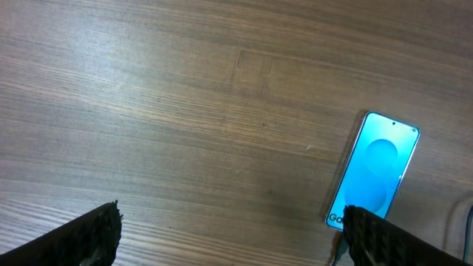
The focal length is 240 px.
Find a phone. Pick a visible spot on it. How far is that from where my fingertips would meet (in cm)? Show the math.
Where the fingertips would meet: at (234, 218), depth ≈ 9.5 cm
Phone: at (385, 144), depth ≈ 28.1 cm
Ahead = object depth - fingertip depth = 28.1 - 9.5 = 18.6 cm
Right of the fingertips ≈ 17.6 cm
Down from the fingertips ≈ -2.1 cm
Straight-line distance = √(ahead² + right² + down²) = √(18.6² + 17.6² + (-2.1)²) = 25.7 cm
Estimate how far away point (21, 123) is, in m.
0.265
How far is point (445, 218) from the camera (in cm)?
30.1
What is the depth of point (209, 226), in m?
0.286
